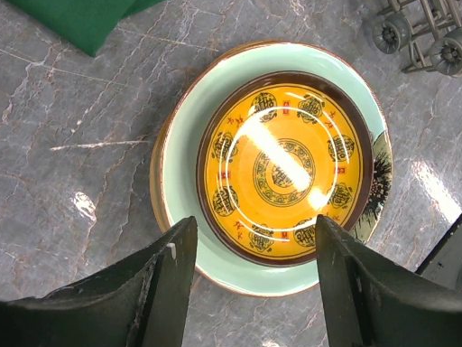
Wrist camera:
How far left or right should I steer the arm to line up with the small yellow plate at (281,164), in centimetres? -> From here, 2.0 centimetres to the right.
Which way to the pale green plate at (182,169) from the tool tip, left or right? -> I'm going with left.
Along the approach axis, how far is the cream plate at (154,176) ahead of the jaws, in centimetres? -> Still 7.7 centimetres.
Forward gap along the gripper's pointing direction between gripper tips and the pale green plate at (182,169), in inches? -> Approx. 3.3 inches.
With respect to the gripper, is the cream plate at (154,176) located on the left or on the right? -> Looks like left.
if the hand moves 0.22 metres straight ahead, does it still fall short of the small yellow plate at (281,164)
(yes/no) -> no
